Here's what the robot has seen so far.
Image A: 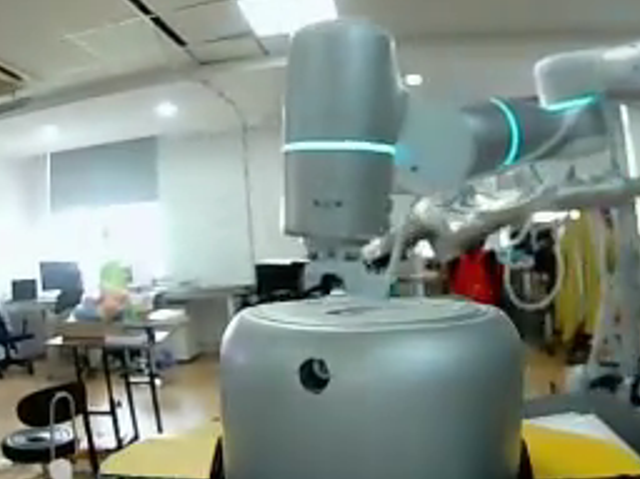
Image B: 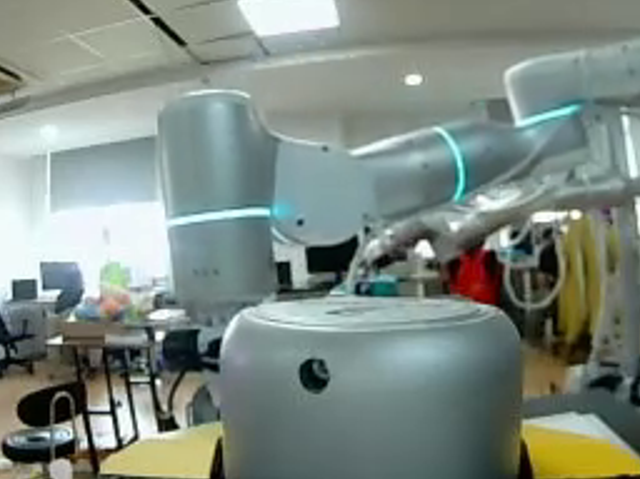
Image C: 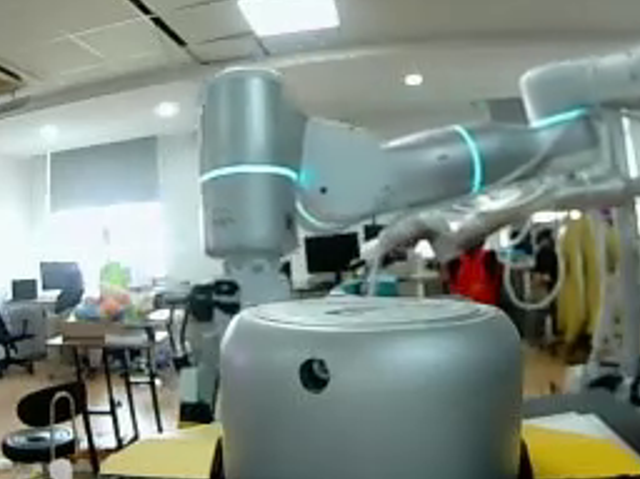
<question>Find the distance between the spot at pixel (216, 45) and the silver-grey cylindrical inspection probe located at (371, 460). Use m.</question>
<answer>about 4.1 meters</answer>
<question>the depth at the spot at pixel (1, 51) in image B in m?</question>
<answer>about 3.2 meters</answer>
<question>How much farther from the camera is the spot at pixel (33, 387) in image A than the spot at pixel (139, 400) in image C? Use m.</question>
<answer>0.7 meters</answer>
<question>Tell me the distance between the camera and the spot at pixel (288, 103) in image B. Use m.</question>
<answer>about 4.9 meters</answer>
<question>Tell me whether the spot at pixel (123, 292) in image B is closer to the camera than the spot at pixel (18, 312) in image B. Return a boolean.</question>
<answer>true</answer>
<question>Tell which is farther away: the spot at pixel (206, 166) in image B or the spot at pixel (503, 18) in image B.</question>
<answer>the spot at pixel (503, 18) in image B</answer>
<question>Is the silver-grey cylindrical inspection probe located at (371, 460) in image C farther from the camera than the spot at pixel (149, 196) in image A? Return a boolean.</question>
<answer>false</answer>
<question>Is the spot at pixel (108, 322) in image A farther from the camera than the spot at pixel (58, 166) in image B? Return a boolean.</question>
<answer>false</answer>
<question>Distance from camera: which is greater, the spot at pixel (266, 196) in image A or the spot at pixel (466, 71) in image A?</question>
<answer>the spot at pixel (266, 196) in image A</answer>
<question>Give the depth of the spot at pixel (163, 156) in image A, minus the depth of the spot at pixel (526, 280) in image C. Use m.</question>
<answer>1.1 meters</answer>
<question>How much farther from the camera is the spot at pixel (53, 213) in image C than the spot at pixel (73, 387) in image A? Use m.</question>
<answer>3.5 meters</answer>
